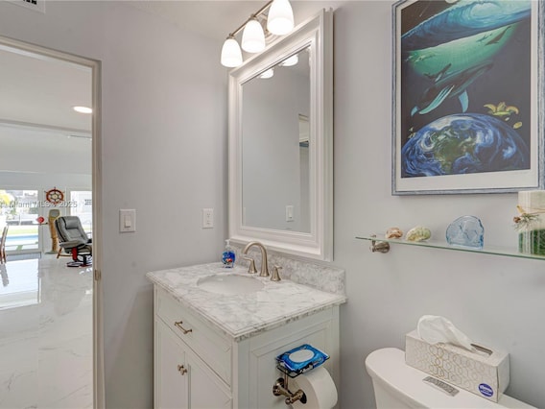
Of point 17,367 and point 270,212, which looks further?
point 17,367

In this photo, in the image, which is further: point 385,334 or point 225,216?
point 225,216

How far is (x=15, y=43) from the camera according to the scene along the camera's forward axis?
1250 mm

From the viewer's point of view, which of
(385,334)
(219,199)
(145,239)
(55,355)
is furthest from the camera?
(55,355)

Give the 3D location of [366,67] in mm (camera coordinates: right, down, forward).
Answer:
(377, -555, 1175)

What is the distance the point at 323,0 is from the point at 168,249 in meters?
1.53

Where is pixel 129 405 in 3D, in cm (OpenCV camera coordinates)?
(-80, 112, 156)

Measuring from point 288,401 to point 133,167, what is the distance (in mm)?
1346

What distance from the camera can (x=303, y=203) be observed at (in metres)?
1.42

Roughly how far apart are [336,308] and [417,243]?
1.56 feet

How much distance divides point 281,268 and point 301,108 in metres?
0.82

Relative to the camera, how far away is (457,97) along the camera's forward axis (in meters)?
0.93

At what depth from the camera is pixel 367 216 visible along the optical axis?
1.17 metres

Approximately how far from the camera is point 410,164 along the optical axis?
1.04 m

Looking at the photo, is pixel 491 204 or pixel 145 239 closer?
pixel 491 204

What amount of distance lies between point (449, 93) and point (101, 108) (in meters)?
1.56

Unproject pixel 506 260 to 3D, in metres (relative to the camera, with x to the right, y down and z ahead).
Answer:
(0.66, 0.16, 0.84)

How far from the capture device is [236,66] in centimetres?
174

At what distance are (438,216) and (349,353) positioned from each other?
2.24 feet

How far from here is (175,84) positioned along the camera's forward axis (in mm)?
1709

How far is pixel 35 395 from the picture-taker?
1.91m

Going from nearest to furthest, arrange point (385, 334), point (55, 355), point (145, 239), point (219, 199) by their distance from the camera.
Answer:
point (385, 334)
point (145, 239)
point (219, 199)
point (55, 355)

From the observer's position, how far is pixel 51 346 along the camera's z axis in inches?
102
